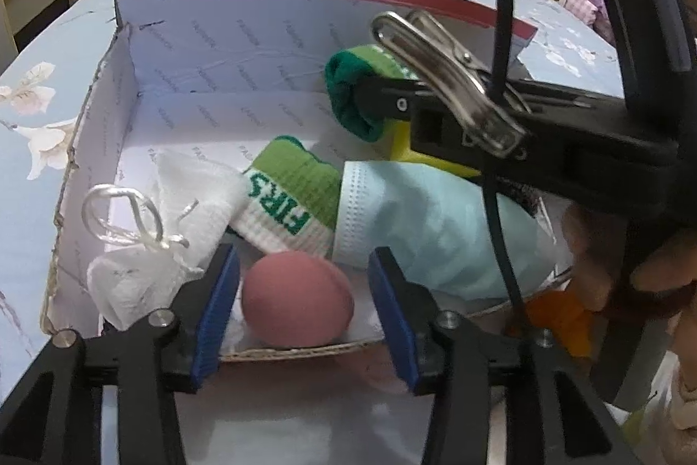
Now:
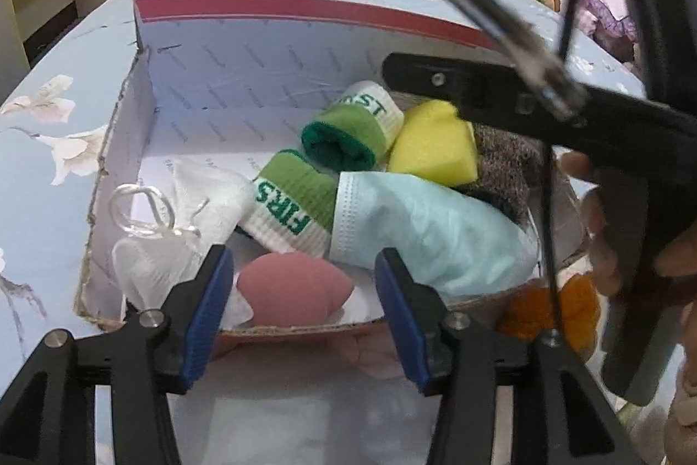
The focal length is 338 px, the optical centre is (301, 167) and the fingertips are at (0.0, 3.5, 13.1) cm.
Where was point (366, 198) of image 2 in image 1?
[374, 192]
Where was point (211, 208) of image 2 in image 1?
[199, 210]
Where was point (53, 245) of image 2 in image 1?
[29, 247]
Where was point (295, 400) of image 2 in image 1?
[298, 417]
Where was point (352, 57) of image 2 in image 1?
[355, 36]
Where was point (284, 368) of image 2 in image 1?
[286, 383]
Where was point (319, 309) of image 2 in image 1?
[323, 324]
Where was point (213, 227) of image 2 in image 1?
[201, 233]
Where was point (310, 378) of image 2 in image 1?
[314, 393]
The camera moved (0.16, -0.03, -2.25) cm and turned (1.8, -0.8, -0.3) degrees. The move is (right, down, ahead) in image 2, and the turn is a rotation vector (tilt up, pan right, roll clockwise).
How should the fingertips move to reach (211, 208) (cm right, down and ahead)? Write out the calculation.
Same point in image 1: (199, 210)
Lens distortion: too large to triangulate
Estimated depth ≈ 13.5 cm
Right of the camera = (x − centre x) × depth / focal length = (211 − 301) × 13.5 / 338 = -3.6 cm
Down from the camera = (y − centre y) × depth / focal length = (208 − 167) × 13.5 / 338 = 1.6 cm
From the fingertips = (right, down, depth) − fingertips = (-3.6, 1.6, 13.5) − (0.0, 3.5, 13.1) = (-3.6, -1.9, 0.4) cm
Would the fingertips close on that exact spot? maybe
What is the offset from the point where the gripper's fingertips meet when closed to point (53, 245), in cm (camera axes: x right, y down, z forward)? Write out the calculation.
Same point in image 1: (29, 247)
Lens distortion: too large to triangulate
Estimated depth ≈ 15.3 cm
Right of the camera ≈ -14.4 cm
Down from the camera ≈ 4.6 cm
From the fingertips = (right, down, depth) − fingertips = (-14.4, 4.6, 15.3) − (0.0, 3.5, 13.1) = (-14.4, 1.1, 2.2) cm
Would the fingertips close on that exact spot? no
